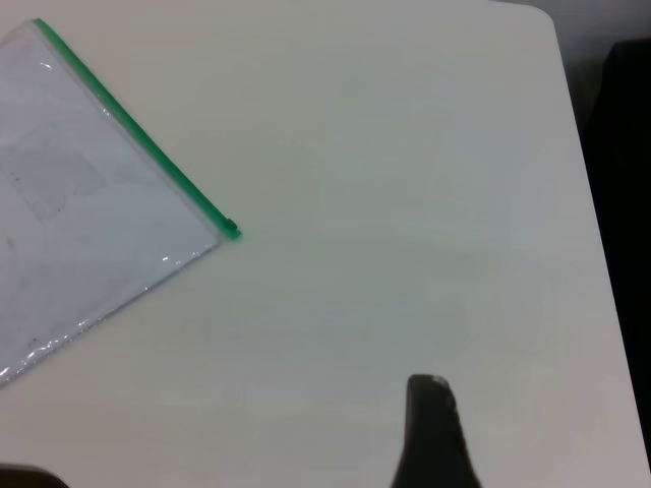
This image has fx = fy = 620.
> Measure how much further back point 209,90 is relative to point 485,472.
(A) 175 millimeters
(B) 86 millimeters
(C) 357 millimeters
(A) 175 millimeters
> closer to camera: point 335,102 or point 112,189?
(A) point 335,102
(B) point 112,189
(B) point 112,189
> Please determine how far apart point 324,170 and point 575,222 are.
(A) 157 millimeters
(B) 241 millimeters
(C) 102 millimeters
(B) 241 millimeters
